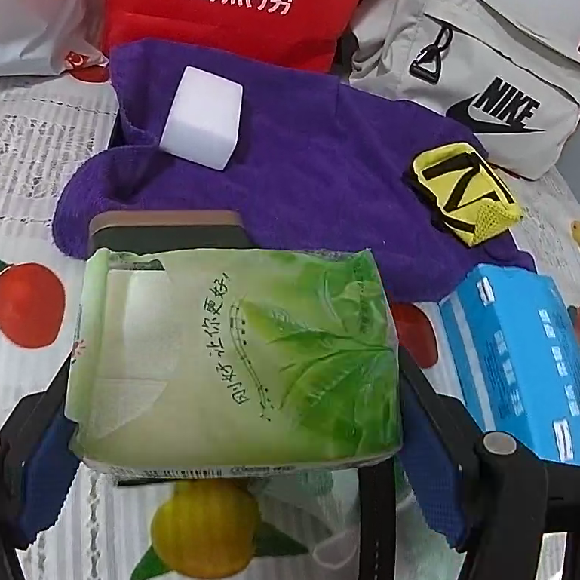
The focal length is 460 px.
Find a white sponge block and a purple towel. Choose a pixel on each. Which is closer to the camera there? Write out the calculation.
White sponge block: at (203, 118), depth ~ 32.2 cm
Purple towel: at (308, 159), depth ~ 38.2 cm
Comparison: 32.2 < 38.2
Closer to the camera: white sponge block
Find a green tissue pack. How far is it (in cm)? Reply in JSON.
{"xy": [240, 355], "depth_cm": 9.7}
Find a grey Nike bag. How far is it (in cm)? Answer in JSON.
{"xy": [474, 76], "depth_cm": 41.7}
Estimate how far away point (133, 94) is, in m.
0.325
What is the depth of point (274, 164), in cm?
36.5
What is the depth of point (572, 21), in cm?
54.7
